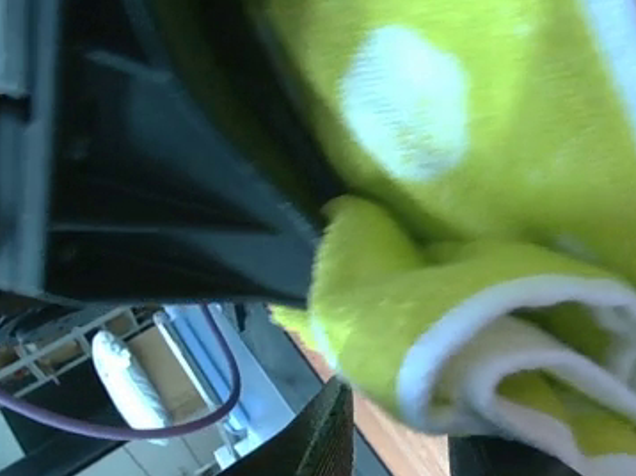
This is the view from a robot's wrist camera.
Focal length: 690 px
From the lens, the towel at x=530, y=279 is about 0.11 metres away.
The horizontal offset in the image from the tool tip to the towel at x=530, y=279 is 0.02 metres right.
